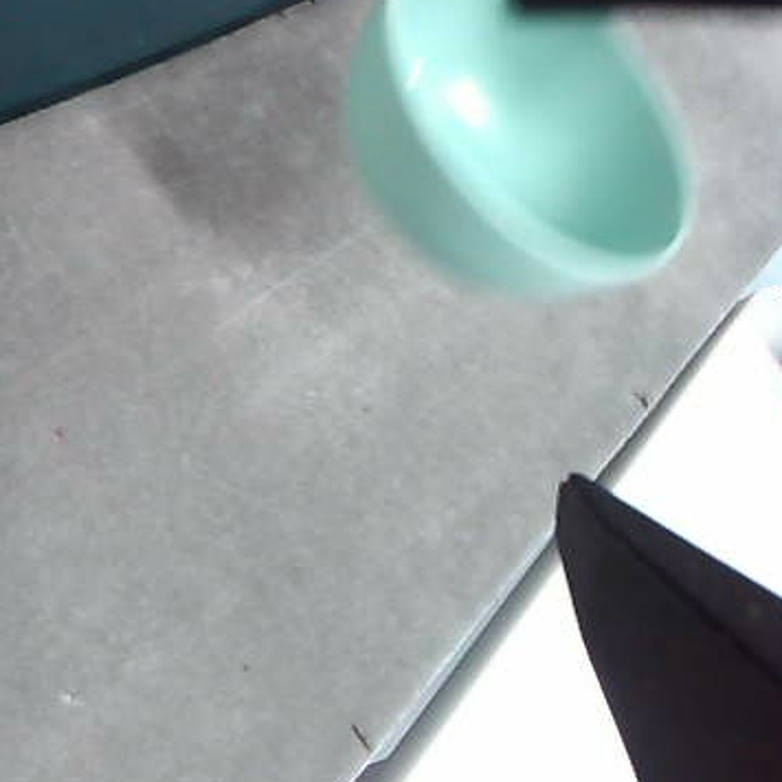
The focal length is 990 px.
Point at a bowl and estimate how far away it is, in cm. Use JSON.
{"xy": [515, 135], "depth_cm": 36.6}
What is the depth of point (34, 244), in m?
0.359
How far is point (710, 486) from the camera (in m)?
0.462
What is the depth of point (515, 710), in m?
0.363
